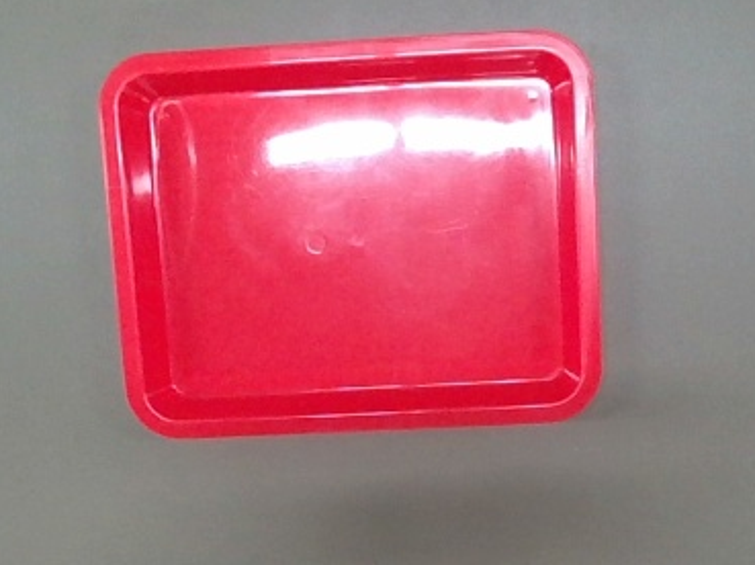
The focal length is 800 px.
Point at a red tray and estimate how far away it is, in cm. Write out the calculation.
Location: (352, 226)
Endpoints: (113, 246), (594, 223)
Size in the image = √((594 − 113)² + (246 − 223)²) = 482 px
True size ≈ 33.0 cm
Depth = focal length × true size / size in the image = 800 × 33.0 / 482 = 54.8 cm
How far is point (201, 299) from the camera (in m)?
0.574
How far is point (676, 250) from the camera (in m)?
0.566
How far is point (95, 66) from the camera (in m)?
0.558
